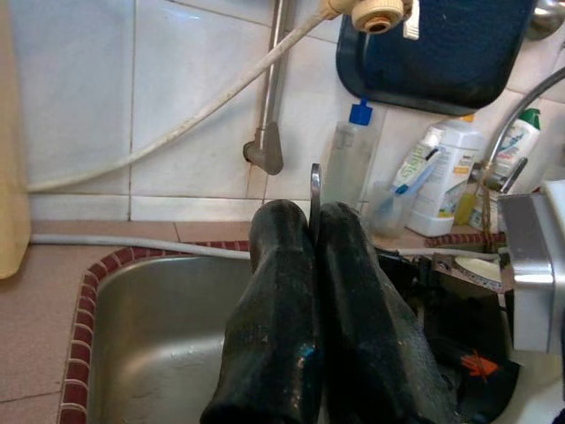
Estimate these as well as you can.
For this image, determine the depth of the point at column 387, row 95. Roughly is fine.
52 centimetres

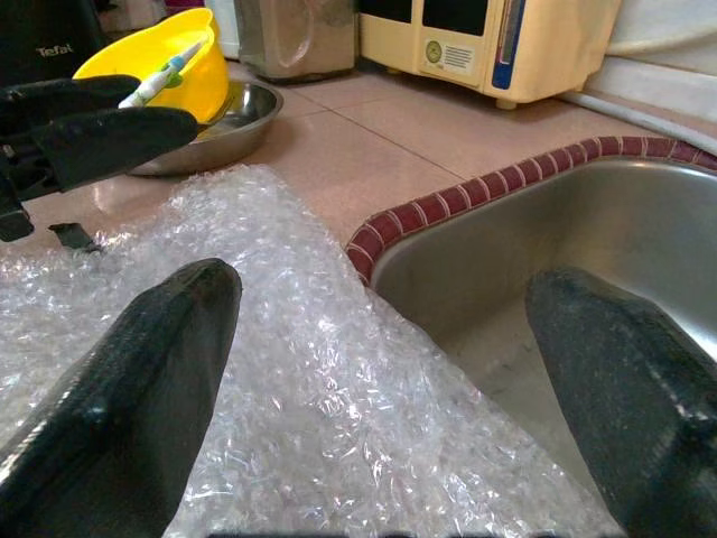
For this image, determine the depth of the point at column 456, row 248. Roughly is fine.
30 centimetres

